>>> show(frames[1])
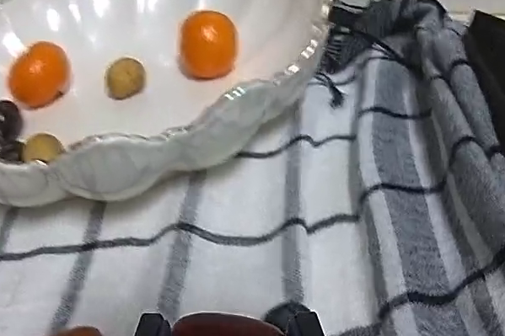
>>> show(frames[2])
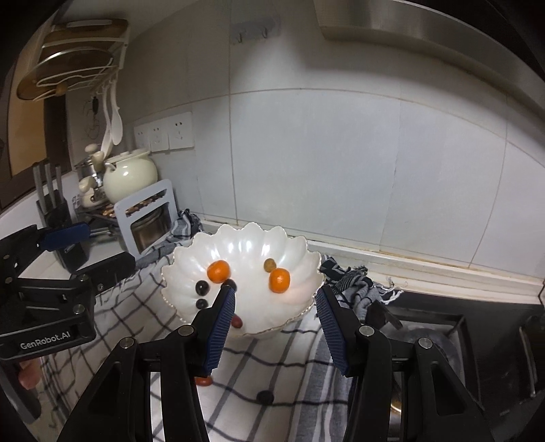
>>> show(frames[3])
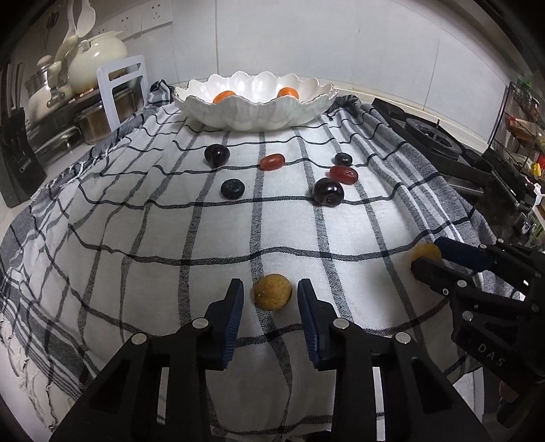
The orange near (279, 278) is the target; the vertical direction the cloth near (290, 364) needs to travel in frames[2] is up.
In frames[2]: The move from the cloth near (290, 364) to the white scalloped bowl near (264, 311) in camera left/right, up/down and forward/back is 4.0 centimetres to the left, 5.5 centimetres up and 8.2 centimetres forward.
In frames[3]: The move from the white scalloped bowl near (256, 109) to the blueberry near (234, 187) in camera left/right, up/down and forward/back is 1.6 centimetres to the left, 10.9 centimetres down and 3.7 centimetres back.
